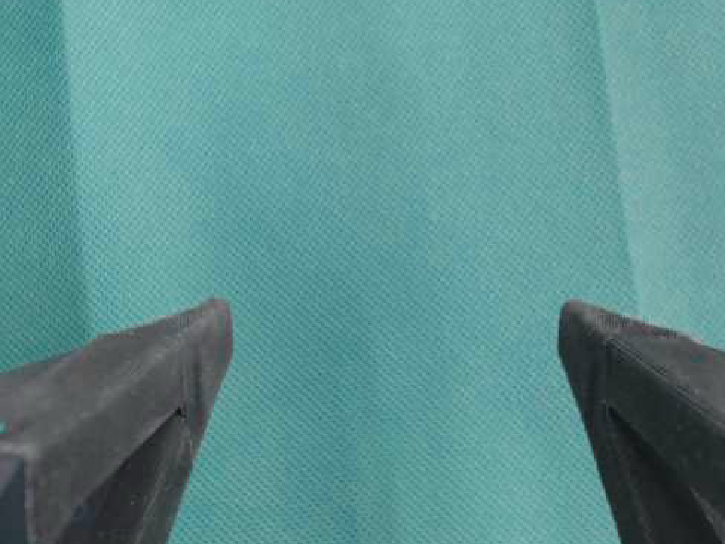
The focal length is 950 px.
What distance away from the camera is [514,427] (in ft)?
0.687

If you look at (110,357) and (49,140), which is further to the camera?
(49,140)

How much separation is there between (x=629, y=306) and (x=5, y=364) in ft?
0.463

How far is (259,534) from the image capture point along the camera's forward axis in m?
0.208

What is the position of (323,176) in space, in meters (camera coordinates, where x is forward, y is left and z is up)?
(0.217, 0.009, 0.022)

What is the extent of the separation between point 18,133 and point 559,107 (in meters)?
0.125

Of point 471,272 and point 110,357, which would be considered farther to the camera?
point 471,272

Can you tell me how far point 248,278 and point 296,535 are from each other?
5.8cm

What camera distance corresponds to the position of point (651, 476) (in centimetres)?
13.3

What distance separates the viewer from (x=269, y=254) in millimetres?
216

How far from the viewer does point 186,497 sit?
0.208 meters

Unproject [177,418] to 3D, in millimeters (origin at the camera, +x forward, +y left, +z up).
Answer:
(143, 28, -22)

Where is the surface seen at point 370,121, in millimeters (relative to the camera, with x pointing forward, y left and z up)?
(219, -2, 35)

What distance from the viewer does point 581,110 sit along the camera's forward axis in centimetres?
21.7

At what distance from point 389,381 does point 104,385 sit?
104mm

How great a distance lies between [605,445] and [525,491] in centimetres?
7.0

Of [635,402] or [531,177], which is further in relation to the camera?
[531,177]

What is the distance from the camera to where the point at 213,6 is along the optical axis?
0.729 ft

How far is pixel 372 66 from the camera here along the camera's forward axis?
0.722 feet

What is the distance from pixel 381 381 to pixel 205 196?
0.058 m

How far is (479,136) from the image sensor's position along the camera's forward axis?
21.8 cm
